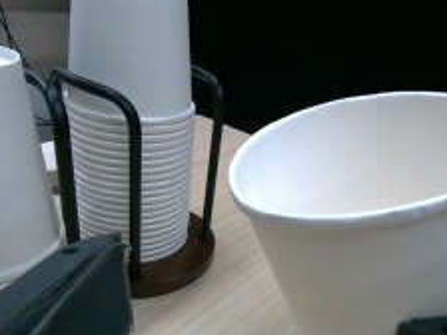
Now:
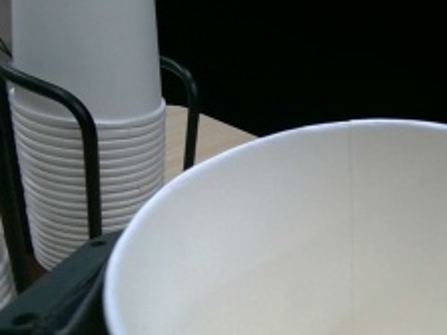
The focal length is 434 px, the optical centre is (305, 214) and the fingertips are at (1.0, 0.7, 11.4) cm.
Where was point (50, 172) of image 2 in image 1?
[99, 164]
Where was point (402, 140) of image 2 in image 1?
[416, 106]
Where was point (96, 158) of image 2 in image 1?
[139, 151]
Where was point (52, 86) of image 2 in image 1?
[103, 87]
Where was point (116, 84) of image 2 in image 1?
[156, 84]
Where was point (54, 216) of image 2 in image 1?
[98, 203]
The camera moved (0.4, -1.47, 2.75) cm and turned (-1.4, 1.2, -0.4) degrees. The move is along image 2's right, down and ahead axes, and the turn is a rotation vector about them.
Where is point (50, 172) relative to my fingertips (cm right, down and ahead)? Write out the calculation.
Same point in image 1: (99, 164)
Lens distortion: small
Without the rotation = (99, 164) rotated by (1.4, -1.2, 0.4) degrees = (87, 151)
Shift in x = 87 − 50 = 37 px
Pixels from centre = 87 − 305 = -218 px
Depth = (focal length × move right − pixels from centre × move ahead) ÷ shift = (434 × 0.4 − (-218) × 2.75) ÷ 37 = (173.6 − (-599.5)) ÷ 37 = 773.1 ÷ 37 = 20.9 cm
Right of the camera = (x − centre x) × depth ÷ focal length = (50 − 305) × 20.9 ÷ 434 = -12.3 cm
Down from the camera = (y − centre y) × depth ÷ focal length = (172 − 214) × 20.9 ÷ 434 = -2.0 cm
From the fingertips = (right, down, depth) − fingertips = (-12.3, -2.0, 20.9) − (1.0, 0.7, 11.4) = (-13.3, -2.7, 9.5) cm
Would closing now pinch that exact spot? no
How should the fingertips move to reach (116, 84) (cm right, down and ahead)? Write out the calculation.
Same point in image 1: (156, 84)
Lens distortion: small
Without the rotation = (156, 84) rotated by (1.4, -1.2, 0.4) degrees = (146, 70)
Shift in x = 146 − 116 = 30 px
Pixels from centre = 146 − 305 = -159 px
Depth = (focal length × move right − pixels from centre × move ahead) ÷ shift = (434 × 0.4 − (-159) × 2.75) ÷ 30 = (173.6 − (-437.25)) ÷ 30 = 610.85 ÷ 30 = 20.4 cm
Right of the camera = (x − centre x) × depth ÷ focal length = (116 − 305) × 20.4 ÷ 434 = -8.9 cm
Down from the camera = (y − centre y) × depth ÷ focal length = (84 − 214) × 20.4 ÷ 434 = -6.1 cm
From the fingertips = (right, down, depth) − fingertips = (-8.9, -6.1, 20.4) − (1.0, 0.7, 11.4) = (-9.9, -6.8, 9.0) cm
Would closing now pinch that exact spot? no
